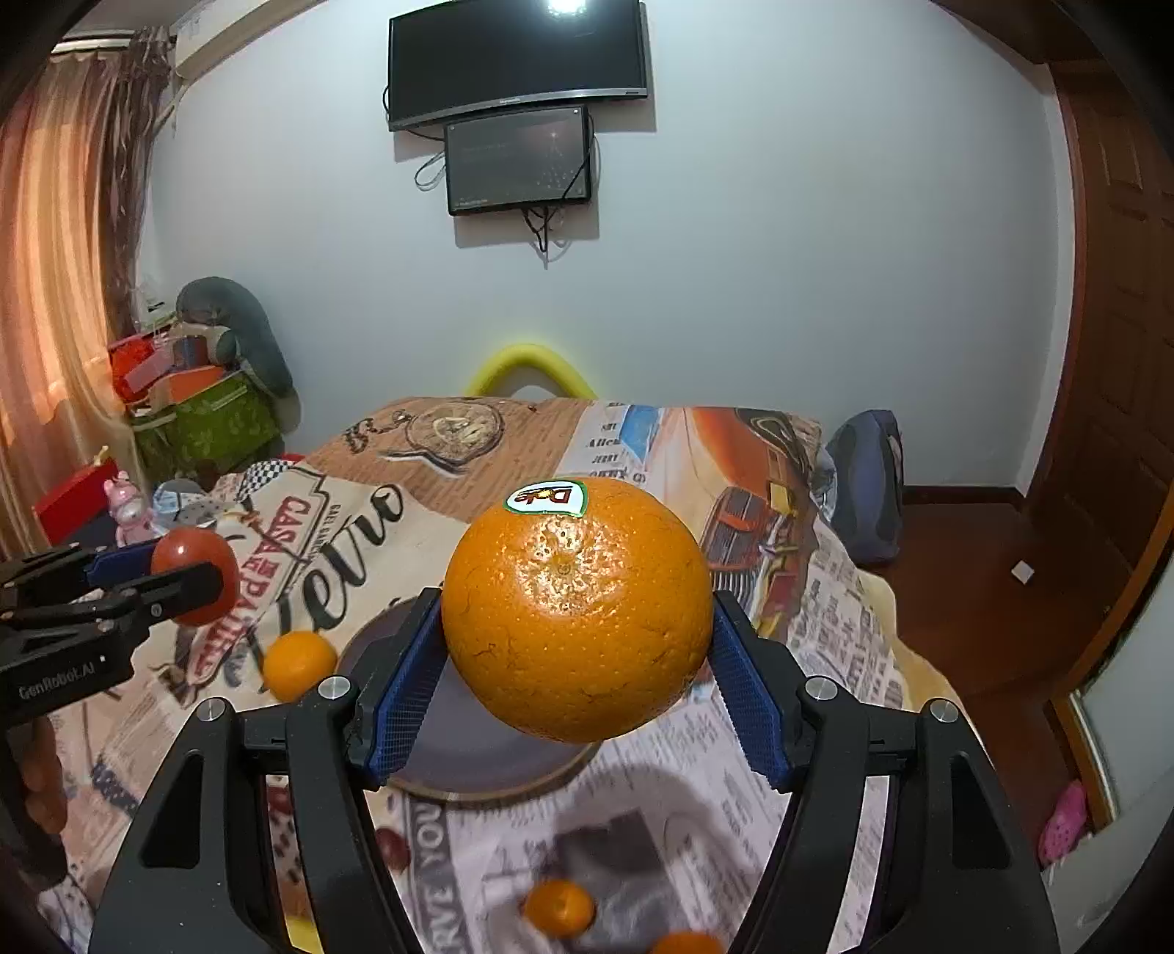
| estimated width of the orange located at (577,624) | 60 mm |
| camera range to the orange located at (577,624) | 85 mm |
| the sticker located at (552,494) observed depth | 103 mm |
